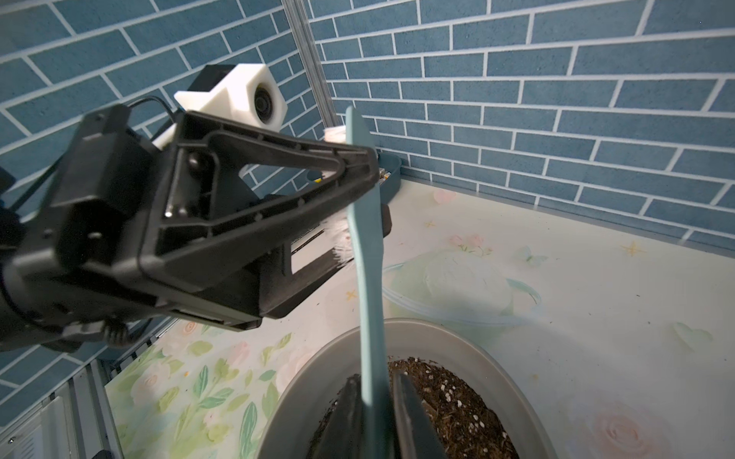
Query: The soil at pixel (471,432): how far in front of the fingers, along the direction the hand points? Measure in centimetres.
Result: The approach depth from the fingertips to the soil at pixel (471,432) is about 6.6 cm.
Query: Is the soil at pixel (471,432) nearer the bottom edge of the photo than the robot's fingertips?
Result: Yes.
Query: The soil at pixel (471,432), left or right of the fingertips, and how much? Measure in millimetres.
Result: The lateral move that lines the hand up with the soil at pixel (471,432) is 86 mm to the right.
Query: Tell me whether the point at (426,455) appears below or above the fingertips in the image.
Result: In the image, the point at (426,455) is below the fingertips.
